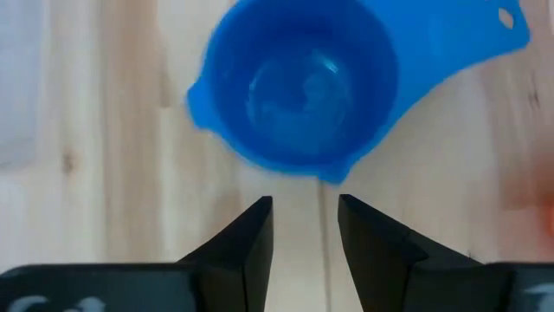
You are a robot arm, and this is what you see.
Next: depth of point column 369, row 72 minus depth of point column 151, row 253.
about -2.4 centimetres
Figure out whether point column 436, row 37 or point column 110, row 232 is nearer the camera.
point column 436, row 37
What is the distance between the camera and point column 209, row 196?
about 15.6 centimetres
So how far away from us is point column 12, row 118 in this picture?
about 16.8 centimetres
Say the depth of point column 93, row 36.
about 16.8 centimetres
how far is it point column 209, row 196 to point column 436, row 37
about 13.0 centimetres
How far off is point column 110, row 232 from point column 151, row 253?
about 2.8 centimetres
